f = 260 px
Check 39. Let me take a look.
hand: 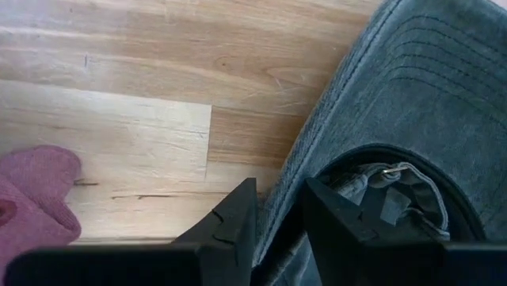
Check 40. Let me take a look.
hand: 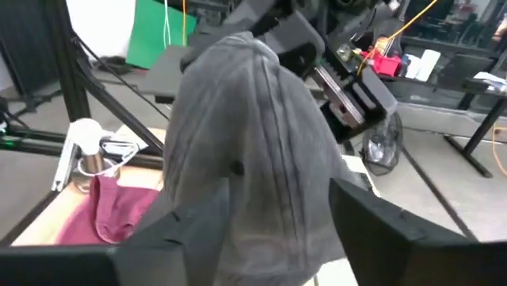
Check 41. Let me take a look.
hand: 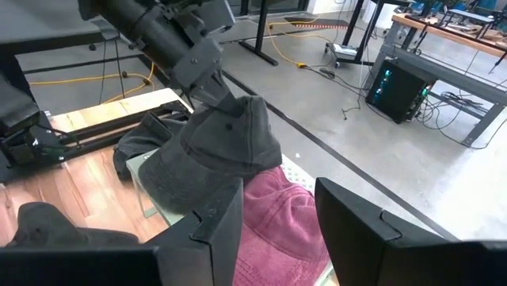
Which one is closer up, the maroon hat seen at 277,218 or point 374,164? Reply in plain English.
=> The maroon hat seen at 277,218 is closer.
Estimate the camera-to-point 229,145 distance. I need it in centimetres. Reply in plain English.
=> 35 centimeters or so.
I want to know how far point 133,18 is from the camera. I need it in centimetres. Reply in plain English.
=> It's roughly 26 centimeters from the lens.
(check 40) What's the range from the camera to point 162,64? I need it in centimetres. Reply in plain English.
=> About 113 centimeters from the camera.
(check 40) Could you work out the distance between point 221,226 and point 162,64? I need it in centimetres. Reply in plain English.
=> ~118 centimeters
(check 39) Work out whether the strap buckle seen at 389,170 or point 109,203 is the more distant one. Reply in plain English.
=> Farther: point 109,203
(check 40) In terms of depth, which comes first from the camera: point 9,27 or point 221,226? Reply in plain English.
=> Looks like point 221,226.
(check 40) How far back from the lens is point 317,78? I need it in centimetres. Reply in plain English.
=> About 19 centimeters.
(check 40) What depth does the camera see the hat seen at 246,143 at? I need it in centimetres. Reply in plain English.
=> The hat seen at 246,143 sits about 11 centimeters away.
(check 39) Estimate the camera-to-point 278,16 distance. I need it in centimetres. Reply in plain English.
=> About 11 centimeters from the camera.
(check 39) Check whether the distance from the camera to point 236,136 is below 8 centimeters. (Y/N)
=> N.
